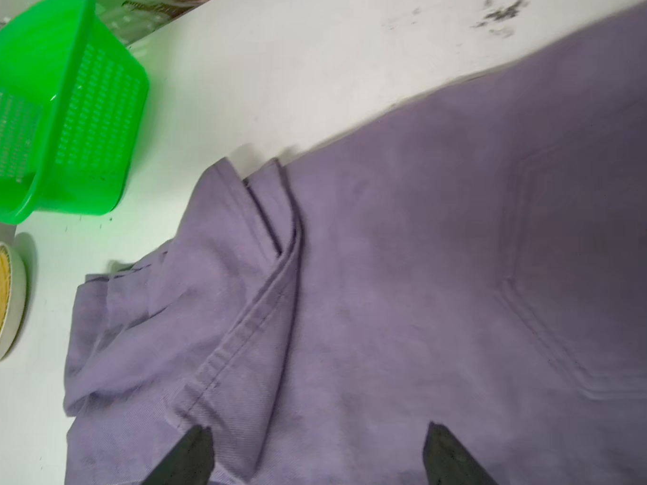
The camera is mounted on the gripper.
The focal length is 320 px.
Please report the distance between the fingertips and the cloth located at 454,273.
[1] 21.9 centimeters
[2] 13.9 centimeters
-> 2
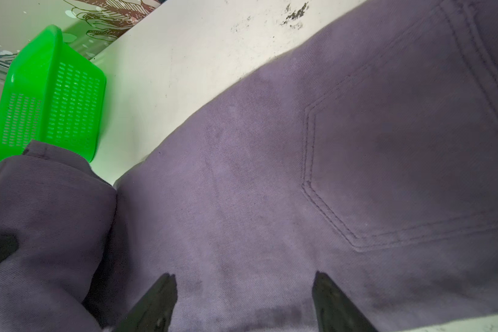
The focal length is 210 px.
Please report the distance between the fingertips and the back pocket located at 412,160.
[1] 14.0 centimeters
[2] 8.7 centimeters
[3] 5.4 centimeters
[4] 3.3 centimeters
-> 1
